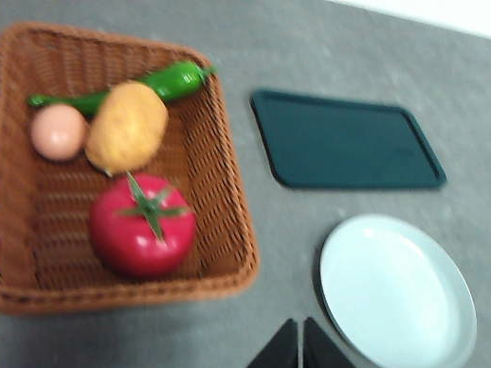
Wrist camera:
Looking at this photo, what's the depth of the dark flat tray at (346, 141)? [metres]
Close to 0.584 m.
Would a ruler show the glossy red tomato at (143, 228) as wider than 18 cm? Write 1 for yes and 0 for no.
0
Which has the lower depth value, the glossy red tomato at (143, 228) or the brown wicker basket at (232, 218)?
The nearer one is the glossy red tomato.
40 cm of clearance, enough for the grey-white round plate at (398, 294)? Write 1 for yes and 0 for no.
1
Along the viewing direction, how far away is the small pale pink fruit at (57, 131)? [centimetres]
It's 36.5 cm away.
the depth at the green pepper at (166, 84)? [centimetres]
It's about 42.8 cm away.
